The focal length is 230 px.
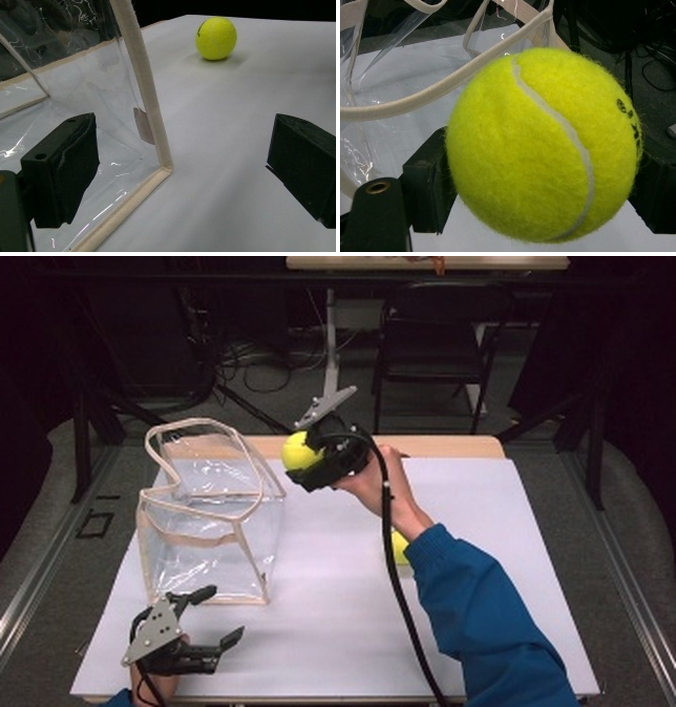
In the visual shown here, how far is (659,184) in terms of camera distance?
0.069 m

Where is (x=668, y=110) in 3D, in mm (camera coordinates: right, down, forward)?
(949, -90, 1305)

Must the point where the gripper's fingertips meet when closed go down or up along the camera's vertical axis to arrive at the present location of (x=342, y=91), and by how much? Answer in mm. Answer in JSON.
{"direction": "up", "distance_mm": 60}

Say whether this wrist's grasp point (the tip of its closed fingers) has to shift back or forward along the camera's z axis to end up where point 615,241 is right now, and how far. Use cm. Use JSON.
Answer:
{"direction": "forward", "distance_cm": 18.9}

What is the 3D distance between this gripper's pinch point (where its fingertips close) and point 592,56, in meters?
1.544

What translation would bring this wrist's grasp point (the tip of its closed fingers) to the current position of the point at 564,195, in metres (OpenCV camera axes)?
(0.001, 0.011, -0.056)

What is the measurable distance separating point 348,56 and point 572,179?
14.04 inches

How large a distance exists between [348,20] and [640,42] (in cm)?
175.1

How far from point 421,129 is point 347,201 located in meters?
0.127

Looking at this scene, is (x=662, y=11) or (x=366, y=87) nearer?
(x=366, y=87)

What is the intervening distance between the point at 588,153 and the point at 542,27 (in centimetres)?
20.2

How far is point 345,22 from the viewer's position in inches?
9.37

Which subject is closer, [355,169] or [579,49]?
[355,169]

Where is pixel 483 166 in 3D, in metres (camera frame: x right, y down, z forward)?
(-0.006, 0.010, 0.059)

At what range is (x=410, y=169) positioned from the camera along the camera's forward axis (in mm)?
69

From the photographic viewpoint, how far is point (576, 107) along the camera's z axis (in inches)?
2.15

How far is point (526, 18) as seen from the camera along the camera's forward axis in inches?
13.10

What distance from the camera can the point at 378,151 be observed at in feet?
1.077

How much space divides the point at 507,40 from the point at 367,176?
0.261 m

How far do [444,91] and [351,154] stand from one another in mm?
257

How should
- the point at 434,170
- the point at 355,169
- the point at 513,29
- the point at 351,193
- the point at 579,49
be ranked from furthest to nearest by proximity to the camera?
1. the point at 579,49
2. the point at 513,29
3. the point at 355,169
4. the point at 351,193
5. the point at 434,170

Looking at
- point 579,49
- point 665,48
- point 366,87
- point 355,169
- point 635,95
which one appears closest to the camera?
point 355,169

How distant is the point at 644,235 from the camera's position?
0.310 metres

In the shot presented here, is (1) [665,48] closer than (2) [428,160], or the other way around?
(2) [428,160]

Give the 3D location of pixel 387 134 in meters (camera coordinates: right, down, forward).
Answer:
(-0.177, 0.013, 0.342)

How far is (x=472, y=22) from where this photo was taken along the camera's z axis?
1.192 ft

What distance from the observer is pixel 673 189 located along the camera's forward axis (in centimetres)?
6.7
